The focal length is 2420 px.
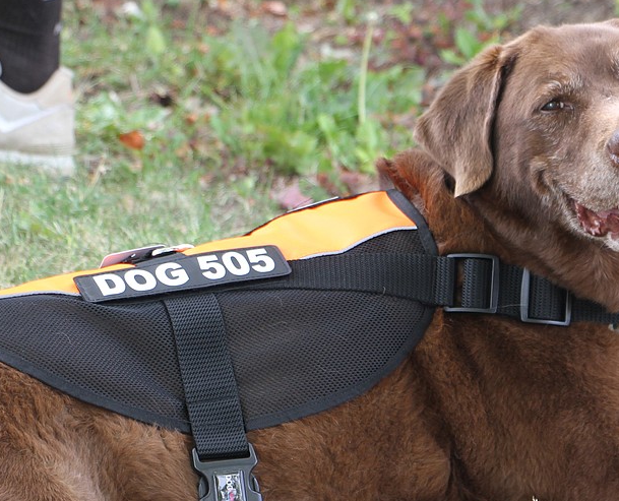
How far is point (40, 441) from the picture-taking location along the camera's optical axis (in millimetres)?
4915

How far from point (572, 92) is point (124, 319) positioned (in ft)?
3.96

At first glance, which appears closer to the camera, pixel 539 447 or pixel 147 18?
pixel 539 447

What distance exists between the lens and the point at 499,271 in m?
5.57

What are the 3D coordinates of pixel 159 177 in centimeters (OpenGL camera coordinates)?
(-62, 30, -992)

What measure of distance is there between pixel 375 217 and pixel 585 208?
20.4 inches

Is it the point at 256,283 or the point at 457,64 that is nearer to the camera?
the point at 256,283

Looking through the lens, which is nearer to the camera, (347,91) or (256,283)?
(256,283)

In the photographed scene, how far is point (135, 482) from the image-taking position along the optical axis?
5.11m

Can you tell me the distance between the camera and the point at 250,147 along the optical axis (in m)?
10.5

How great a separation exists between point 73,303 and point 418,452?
2.82 ft

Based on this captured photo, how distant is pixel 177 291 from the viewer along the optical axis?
530 centimetres

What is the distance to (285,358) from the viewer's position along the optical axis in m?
5.32

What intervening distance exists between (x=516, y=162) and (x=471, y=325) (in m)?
0.40

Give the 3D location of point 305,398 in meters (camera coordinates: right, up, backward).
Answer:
(-0.01, -0.32, -5.30)

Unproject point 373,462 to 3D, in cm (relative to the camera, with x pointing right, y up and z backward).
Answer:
(14, -47, -539)

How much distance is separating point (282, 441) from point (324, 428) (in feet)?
0.36

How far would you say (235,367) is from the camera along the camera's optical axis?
17.3ft

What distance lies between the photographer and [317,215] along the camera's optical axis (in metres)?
5.77

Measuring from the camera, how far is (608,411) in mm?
5445

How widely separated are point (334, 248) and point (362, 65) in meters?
6.17
